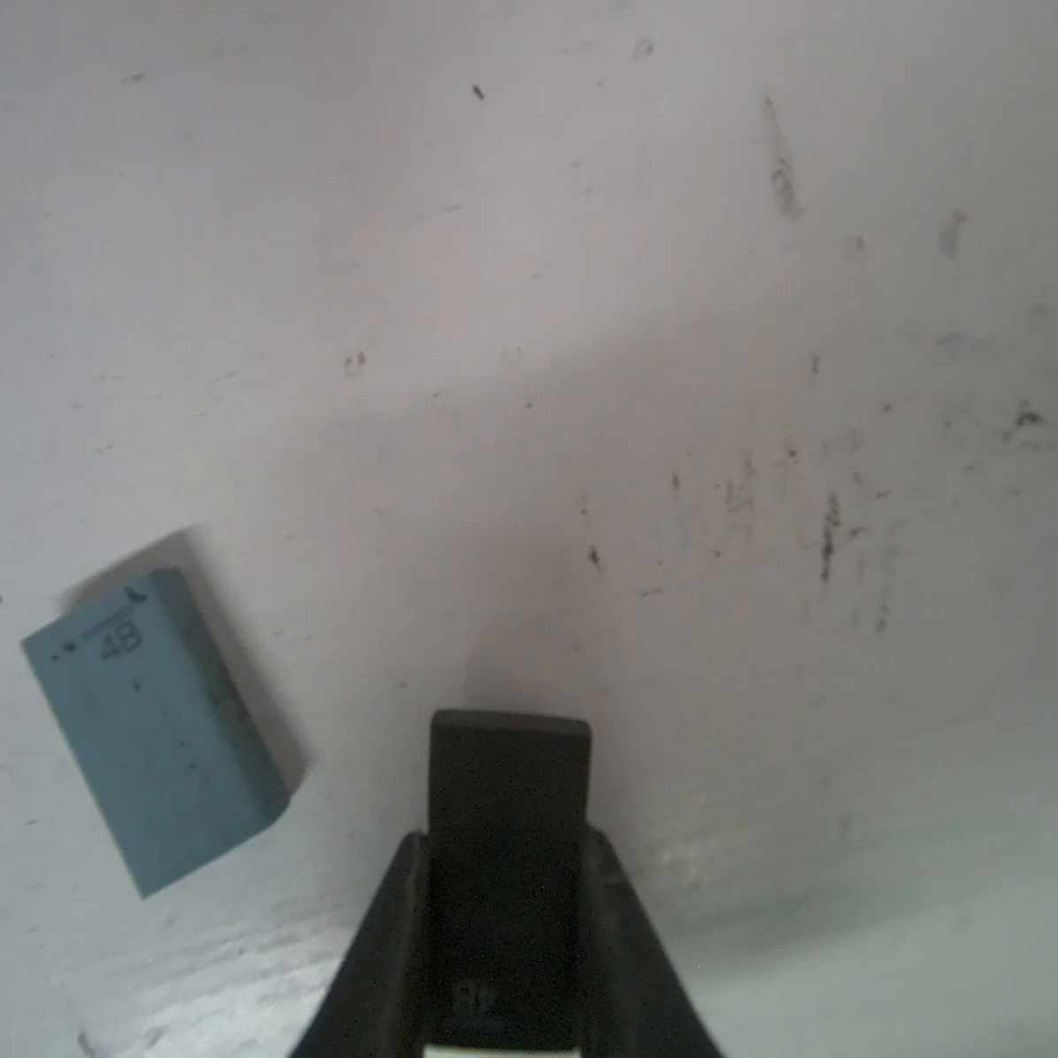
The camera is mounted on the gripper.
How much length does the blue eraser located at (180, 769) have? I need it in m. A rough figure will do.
approx. 0.04m
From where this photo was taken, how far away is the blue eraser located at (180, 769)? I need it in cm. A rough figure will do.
approx. 10cm
